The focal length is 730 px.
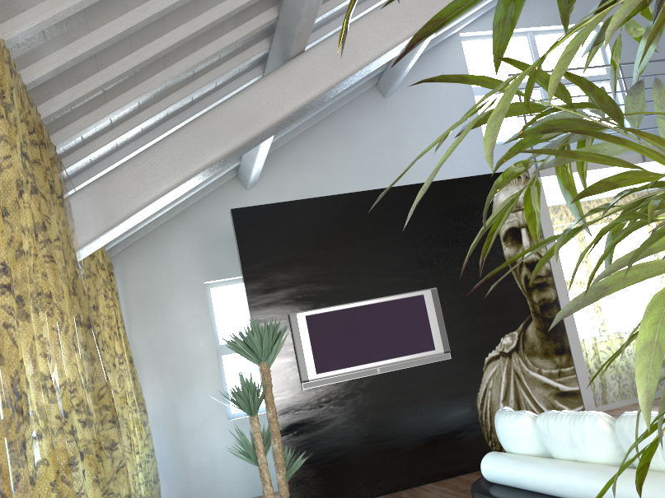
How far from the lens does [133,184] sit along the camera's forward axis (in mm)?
4535

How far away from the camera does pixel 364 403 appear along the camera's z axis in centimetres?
616

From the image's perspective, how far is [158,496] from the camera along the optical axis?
15.1 meters

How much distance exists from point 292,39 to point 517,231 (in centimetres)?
310

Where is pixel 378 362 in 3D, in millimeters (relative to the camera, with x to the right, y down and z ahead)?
(394, 970, 6205)

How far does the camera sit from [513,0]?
2.87 feet

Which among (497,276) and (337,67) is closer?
(337,67)

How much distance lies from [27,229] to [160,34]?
7.63m

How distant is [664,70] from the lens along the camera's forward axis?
31.3ft

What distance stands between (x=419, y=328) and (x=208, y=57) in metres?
3.00

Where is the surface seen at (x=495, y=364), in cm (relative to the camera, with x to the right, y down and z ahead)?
(146, 103, 647)

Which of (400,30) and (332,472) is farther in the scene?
(332,472)

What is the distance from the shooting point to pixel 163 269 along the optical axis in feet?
25.3

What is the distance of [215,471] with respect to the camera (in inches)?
292

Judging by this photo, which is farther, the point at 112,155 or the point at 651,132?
the point at 651,132

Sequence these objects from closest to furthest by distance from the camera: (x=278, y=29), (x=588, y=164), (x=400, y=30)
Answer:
(x=278, y=29) < (x=400, y=30) < (x=588, y=164)

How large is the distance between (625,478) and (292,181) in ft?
20.9

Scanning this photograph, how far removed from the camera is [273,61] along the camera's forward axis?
5.20m

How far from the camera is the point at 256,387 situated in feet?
16.0

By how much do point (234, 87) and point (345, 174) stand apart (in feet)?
9.94

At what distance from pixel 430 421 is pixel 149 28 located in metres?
3.97

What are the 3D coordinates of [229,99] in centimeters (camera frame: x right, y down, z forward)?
(-66, -97, 478)

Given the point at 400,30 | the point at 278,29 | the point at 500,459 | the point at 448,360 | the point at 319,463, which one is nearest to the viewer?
the point at 500,459
